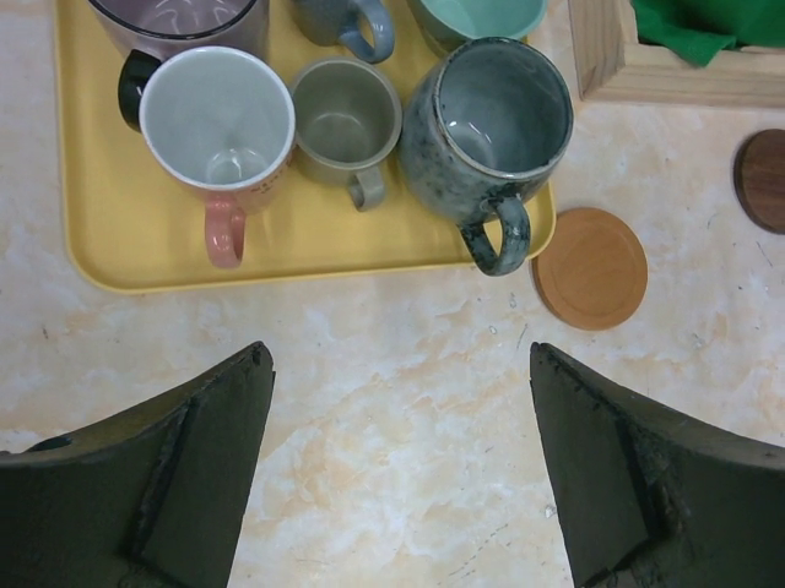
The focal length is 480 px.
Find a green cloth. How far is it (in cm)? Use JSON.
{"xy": [696, 30], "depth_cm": 33.0}
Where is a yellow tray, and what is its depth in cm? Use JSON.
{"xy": [135, 226], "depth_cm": 28.7}
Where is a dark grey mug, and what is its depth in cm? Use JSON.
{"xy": [486, 134], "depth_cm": 32.1}
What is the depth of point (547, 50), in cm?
36.4
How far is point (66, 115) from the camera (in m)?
0.282
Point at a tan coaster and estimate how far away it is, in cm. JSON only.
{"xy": [593, 270], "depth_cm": 34.5}
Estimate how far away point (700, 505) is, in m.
0.063
